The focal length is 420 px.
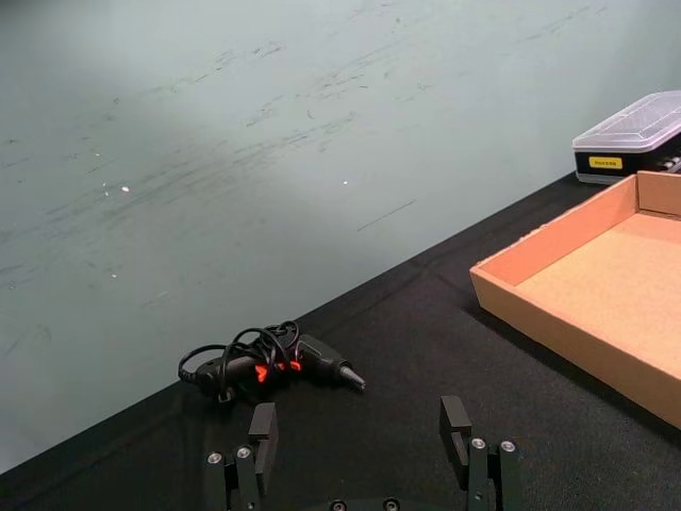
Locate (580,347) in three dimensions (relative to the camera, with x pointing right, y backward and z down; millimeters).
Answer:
(149, -260, 61)

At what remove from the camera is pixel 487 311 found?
356 mm

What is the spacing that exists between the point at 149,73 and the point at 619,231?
0.612m

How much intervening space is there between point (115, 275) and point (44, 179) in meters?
0.168

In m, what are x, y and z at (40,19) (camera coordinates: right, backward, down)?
(-0.388, -0.536, -0.296)

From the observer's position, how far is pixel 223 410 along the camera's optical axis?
0.364 meters

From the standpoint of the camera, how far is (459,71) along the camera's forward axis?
723 mm

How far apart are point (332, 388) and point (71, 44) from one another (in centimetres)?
56.3

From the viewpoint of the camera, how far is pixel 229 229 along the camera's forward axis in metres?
0.685

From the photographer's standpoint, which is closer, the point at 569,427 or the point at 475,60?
the point at 569,427

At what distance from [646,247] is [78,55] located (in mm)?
695

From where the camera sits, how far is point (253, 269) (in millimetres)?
719

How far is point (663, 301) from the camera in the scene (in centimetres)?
29.0

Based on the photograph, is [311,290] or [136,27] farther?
[311,290]

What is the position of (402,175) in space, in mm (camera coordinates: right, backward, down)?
(108, -750, -132)

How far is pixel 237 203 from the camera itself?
0.678 m

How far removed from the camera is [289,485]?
272 millimetres

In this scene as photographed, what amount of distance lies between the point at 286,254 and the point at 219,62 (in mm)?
318

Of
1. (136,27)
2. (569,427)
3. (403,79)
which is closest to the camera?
(569,427)

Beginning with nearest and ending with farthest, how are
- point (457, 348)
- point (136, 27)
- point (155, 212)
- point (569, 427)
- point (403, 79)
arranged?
1. point (569, 427)
2. point (457, 348)
3. point (136, 27)
4. point (155, 212)
5. point (403, 79)

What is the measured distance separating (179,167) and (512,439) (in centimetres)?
57.4

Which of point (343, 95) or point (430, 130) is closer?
point (343, 95)

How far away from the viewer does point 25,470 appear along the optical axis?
394 millimetres
